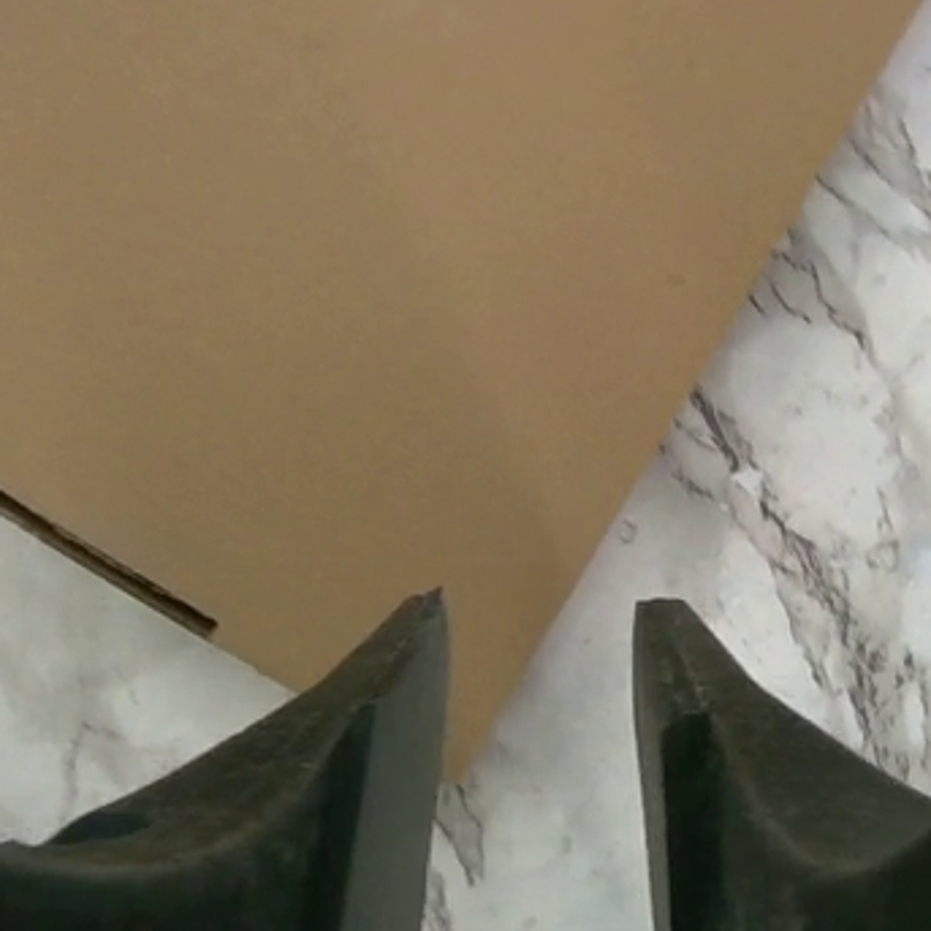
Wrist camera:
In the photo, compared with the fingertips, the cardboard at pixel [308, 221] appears higher.
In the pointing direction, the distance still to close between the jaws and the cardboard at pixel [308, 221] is 11.0 cm.
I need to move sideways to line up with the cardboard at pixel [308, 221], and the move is 5.2 cm left.
